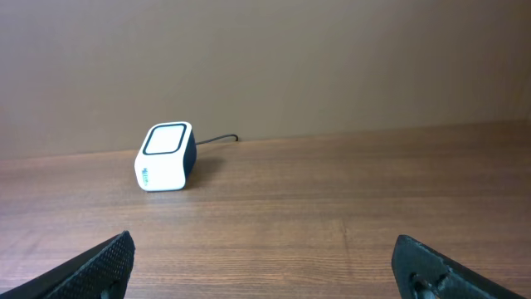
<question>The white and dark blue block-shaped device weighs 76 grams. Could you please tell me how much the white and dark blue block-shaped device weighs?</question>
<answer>76 grams</answer>
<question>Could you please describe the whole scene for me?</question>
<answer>A small white and dark blue block-shaped device with rounded edges sits toward the back left of a brown wood-grain surface, with a dark cable behind it. A plain greyish-beige wall rises behind the surface. Two dark gripper fingers reach in from the bottom left and bottom right corners.</answer>
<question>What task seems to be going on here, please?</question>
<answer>Possibly reaching for an object with an open gripper</answer>
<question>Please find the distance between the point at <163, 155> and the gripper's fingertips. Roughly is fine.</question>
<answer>414 millimeters</answer>
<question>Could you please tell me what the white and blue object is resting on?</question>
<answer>A brown wood-grain surface</answer>
